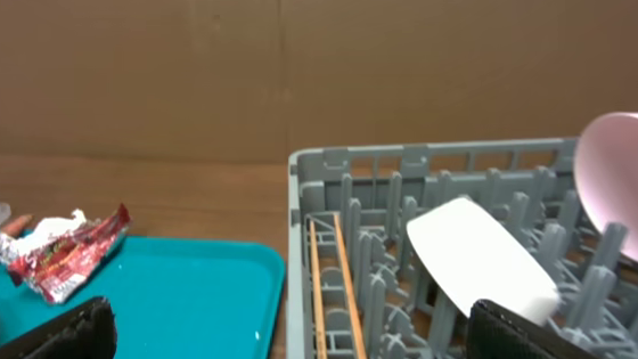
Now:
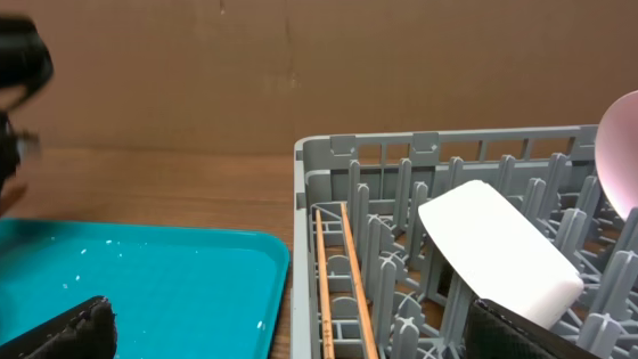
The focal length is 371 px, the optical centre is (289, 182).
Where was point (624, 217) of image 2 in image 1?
[601, 230]
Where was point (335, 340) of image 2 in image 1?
[328, 351]
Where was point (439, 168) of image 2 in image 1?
[428, 179]
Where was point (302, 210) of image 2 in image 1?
[296, 225]
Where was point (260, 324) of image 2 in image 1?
[256, 334]
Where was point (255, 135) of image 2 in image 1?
[251, 144]
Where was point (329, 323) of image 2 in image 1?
[323, 334]
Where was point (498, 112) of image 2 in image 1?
[487, 123]
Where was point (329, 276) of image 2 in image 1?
[323, 287]
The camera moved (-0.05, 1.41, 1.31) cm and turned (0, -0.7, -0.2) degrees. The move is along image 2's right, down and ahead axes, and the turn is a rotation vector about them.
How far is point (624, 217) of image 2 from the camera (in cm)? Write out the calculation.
Match in image 1: (601, 230)
Lens distortion: small
Without the rotation = (601, 230) rotated by (0, 0.7, 0.2) degrees = (609, 232)
Shift in x = 609 − 624 = -15 px
Pixels from centre = 609 − 289 = 320 px
Depth = (focal length × move right − pixels from centre × move ahead) / shift = (371 × (-0.05) − 320 × 1.31) / (-15) = (-18.55 − 419.2) / (-15) = -437.75 / (-15) = 29.2 cm
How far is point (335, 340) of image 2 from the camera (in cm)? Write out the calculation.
Match in image 1: (328, 351)
Lens distortion: small
Without the rotation = (328, 351) rotated by (0, 0.7, 0.2) degrees = (332, 351)
Shift in y = 351 − 340 = 11 px
Pixels from centre = 351 − 182 = 169 px
Depth = (focal length × move down − pixels from centre × move ahead) / shift = (371 × 1.41 − 169 × 1.31) / 11 = (523.11 − 221.39) / 11 = 301.72 / 11 = 27.4 cm
